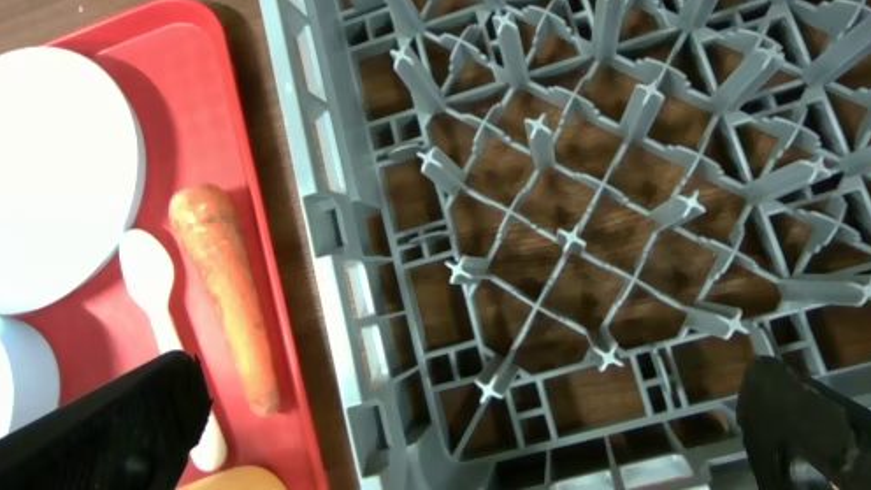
### Taking the red tray at (x=160, y=48) as the fixed target, in which direction, right or left, must the plate at (x=27, y=155) travel within the frame?
right

### Is the carrot more than 40 centimetres from the gripper's fingertips in a straight line? Answer yes or no.
no

### To get the red tray at (x=160, y=48) onto the carrot, is the required image direction down or up?
down

### Can you tell me whether moving the gripper 23 centimetres forward would leave its fingertips short of the red tray at (x=160, y=48)? Answer yes or no.
yes

